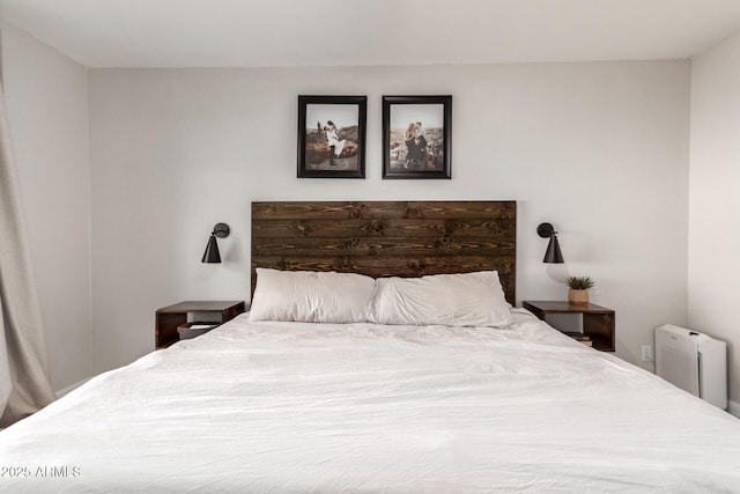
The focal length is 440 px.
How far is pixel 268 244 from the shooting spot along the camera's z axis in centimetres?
321

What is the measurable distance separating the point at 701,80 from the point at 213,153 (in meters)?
3.47

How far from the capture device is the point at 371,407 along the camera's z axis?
1.31 metres

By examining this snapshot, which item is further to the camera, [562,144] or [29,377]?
[562,144]

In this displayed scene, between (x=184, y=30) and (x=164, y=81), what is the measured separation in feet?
2.32

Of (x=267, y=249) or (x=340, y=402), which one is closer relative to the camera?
(x=340, y=402)

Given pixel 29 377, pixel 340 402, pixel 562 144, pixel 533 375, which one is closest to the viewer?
pixel 340 402

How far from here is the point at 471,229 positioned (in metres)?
3.15

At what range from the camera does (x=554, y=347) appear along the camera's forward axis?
79.8 inches

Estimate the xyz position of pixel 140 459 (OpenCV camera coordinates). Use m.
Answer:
(-0.52, 0.48, 1.00)

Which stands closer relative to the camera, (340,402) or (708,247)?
(340,402)

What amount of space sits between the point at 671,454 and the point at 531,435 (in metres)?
0.30

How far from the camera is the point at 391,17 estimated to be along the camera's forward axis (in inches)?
99.5

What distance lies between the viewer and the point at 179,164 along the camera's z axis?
3.27 metres

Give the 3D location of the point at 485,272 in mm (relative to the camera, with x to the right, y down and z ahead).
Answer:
(774, 171, 2949)

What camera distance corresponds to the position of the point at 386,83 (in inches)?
126

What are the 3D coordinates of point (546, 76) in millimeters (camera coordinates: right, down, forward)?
(1269, -1224, 3156)

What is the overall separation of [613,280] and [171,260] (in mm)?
3238

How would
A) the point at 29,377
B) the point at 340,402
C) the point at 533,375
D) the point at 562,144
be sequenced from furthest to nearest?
the point at 562,144 > the point at 29,377 > the point at 533,375 > the point at 340,402

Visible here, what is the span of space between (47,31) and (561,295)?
12.5ft

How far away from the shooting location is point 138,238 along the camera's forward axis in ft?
10.8

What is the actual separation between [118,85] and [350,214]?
2007 millimetres

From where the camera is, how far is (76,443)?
106 centimetres
